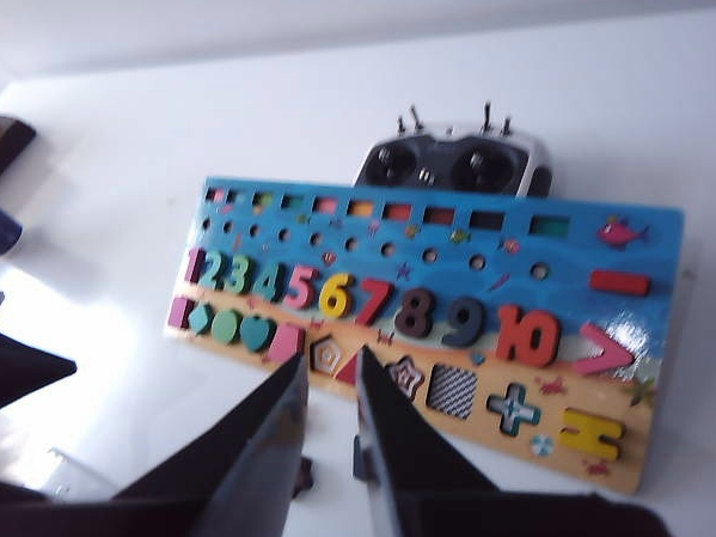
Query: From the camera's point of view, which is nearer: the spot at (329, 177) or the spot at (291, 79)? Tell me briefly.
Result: Should be the spot at (329, 177).
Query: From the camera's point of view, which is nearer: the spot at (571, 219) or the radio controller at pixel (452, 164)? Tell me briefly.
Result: Should be the spot at (571, 219).
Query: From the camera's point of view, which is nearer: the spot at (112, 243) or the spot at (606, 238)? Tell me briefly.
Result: Should be the spot at (606, 238).
